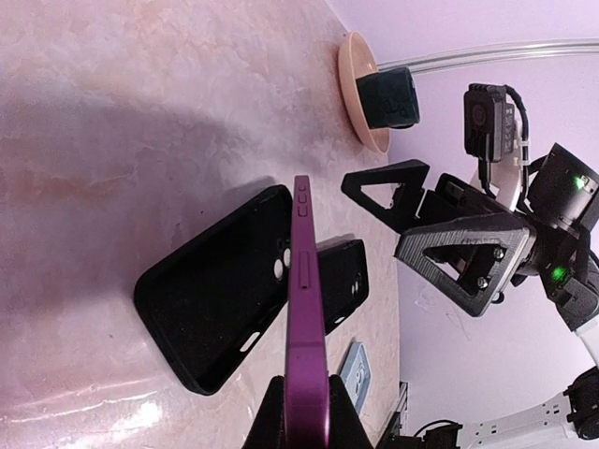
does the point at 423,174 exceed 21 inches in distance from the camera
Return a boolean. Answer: False
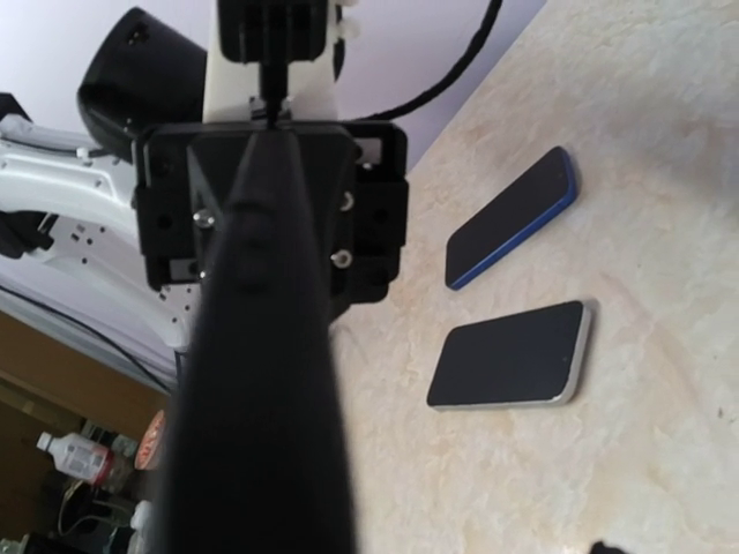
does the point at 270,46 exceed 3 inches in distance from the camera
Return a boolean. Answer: True
